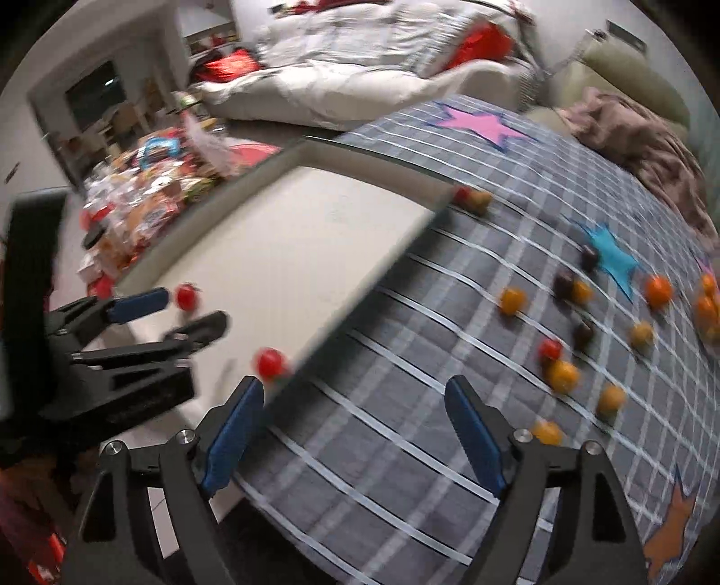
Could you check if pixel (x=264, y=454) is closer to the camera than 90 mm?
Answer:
Nope.
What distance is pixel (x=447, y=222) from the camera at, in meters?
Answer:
~0.25 m.
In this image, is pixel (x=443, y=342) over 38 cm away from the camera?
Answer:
Nope.
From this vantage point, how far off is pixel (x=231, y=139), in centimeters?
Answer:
~181 cm.
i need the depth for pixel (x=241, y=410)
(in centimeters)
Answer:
~9 cm.
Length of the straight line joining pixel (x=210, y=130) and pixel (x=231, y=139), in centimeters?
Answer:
~161 cm.
